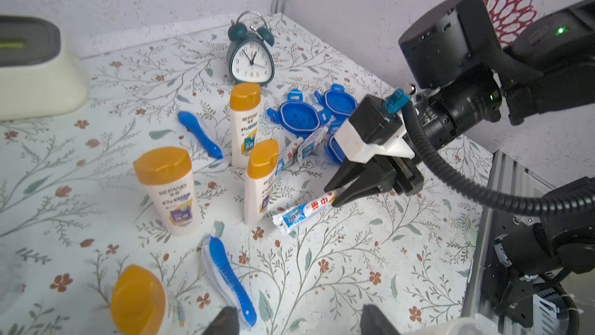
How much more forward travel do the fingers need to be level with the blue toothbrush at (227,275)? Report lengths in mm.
117mm
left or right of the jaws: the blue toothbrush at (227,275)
left
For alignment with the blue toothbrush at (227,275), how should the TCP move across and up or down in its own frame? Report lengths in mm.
left 85mm; down 101mm
